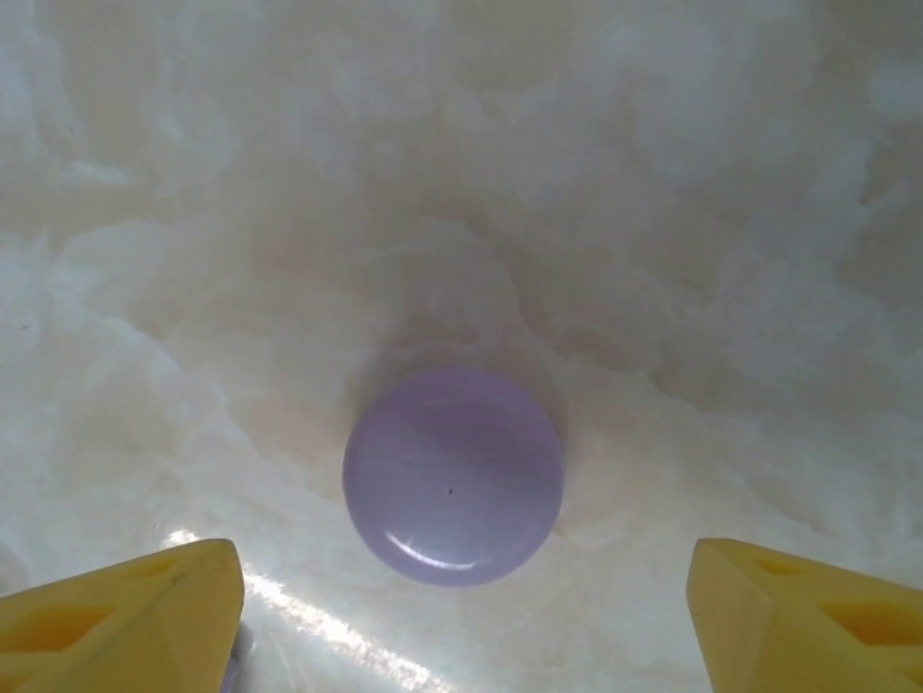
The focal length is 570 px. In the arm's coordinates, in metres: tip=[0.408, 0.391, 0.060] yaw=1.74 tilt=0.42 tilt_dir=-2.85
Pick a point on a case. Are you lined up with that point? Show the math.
Case: at (455, 472)
Spot straight below the gripper: (471, 514)
Error right in the picture ≈ -0.003 m
Error up in the picture ≈ 0.010 m
Picture right, in the arm's axes = (cos(yaw), sin(yaw)) = (cos(1.74), sin(1.74)) = (-0.168, 0.986)
Picture up, in the arm's axes = (-sin(yaw), cos(yaw)) = (-0.986, -0.168)
Move = error right × picture right + error up × picture up = -0.003 × (-0.168, 0.986) + 0.010 × (-0.986, -0.168) = (-0.009, -0.005) m
Goal = tip + move = (0.408, 0.391) + (-0.009, -0.005) = (0.399, 0.386) m
Distance to move = √((-0.009)² + (-0.005)²) = 0.010 m
Lined up (within 0.02 m)? 0.010 < 0.02, so yes
